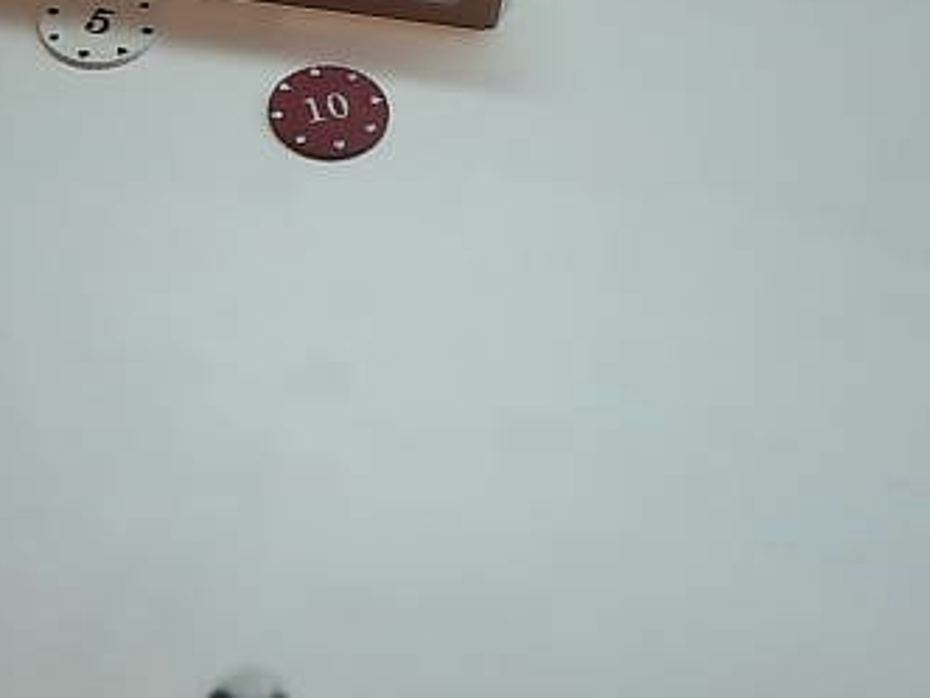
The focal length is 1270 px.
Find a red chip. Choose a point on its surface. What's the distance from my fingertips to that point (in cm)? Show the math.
Where the fingertips would meet: at (247, 696), depth: about 9.6 cm
Red chip: at (329, 107), depth: about 40.5 cm
Forward = object depth - fingertip depth = 40.5 - 9.6 = 30.9 cm
Right of the fingertips: about -0.3 cm
Down from the fingertips: about -6.7 cm
Distance = sqrt(forward^2 + right^2 + down^2) = sqrt(30.9^2 + (-0.3)^2 + (-6.7)^2) = 31.6 cm
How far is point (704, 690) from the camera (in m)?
0.30
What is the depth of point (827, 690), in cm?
30.2
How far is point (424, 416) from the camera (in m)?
0.34
